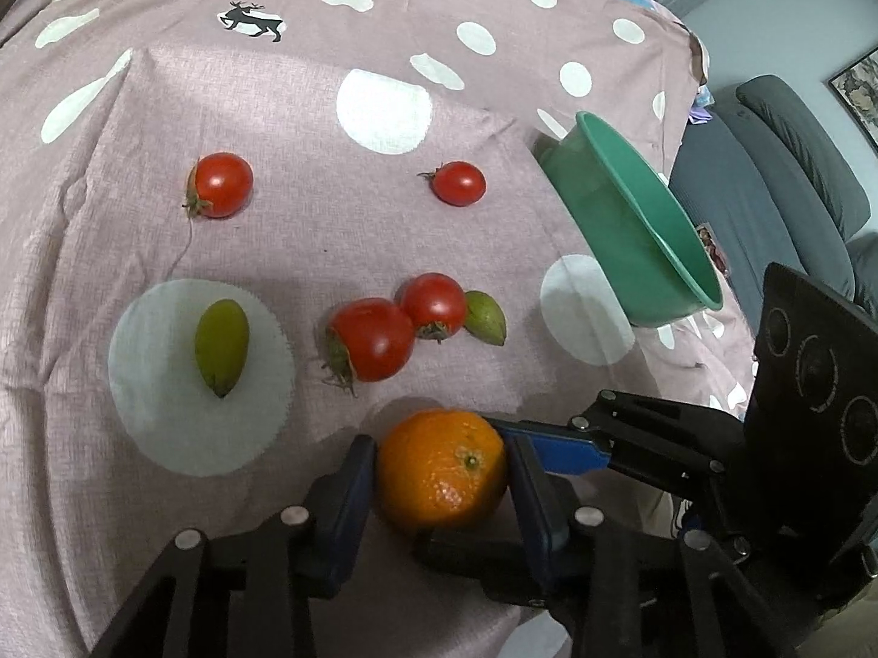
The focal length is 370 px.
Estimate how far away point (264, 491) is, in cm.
9.8
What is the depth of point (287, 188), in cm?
15.2
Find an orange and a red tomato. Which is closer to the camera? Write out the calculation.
Orange: pixel (444, 460), depth ≈ 10.0 cm
Red tomato: pixel (433, 299), depth ≈ 14.4 cm
Depths: 10.0 < 14.4
Closer: orange
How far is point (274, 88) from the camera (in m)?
0.151
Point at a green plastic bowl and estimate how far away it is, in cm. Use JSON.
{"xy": [639, 234], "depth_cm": 20.4}
